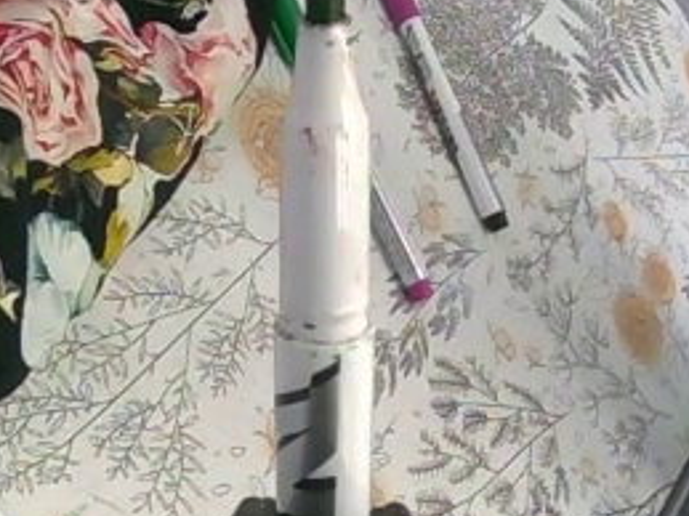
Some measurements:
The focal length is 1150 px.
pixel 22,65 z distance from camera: 32 cm
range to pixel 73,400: 34 cm
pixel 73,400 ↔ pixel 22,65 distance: 10 cm
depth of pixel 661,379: 56 cm
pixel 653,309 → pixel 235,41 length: 28 cm
